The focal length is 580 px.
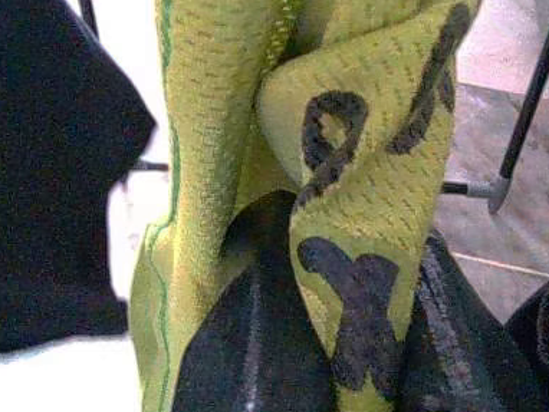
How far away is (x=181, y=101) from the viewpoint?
6.7cm

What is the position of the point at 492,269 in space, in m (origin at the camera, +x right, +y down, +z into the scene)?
(0.304, 0.088, 0.810)

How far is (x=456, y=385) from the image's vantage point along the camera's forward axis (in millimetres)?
56

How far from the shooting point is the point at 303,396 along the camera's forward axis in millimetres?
55

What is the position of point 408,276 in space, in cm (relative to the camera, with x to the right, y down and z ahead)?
(1.4, 0.7, 6.1)

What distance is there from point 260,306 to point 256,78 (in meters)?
0.025

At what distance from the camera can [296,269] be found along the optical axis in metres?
0.063

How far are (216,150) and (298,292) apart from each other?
2.0cm

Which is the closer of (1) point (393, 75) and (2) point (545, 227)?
(1) point (393, 75)

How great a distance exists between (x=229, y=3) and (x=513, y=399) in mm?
47

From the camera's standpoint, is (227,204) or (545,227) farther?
(545,227)

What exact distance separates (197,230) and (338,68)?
3.6 centimetres

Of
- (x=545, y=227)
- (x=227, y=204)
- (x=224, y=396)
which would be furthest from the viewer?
(x=545, y=227)

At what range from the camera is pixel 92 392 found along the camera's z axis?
2.399ft

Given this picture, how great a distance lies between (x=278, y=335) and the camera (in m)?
0.059

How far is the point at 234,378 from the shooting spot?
56 mm

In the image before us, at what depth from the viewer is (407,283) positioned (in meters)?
0.061

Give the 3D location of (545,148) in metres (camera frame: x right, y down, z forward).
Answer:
(0.416, -0.088, 0.880)

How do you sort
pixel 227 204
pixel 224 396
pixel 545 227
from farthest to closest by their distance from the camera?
pixel 545 227 → pixel 227 204 → pixel 224 396

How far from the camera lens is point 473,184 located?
855mm

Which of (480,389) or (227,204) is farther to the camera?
(227,204)

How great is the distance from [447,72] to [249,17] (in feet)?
0.072
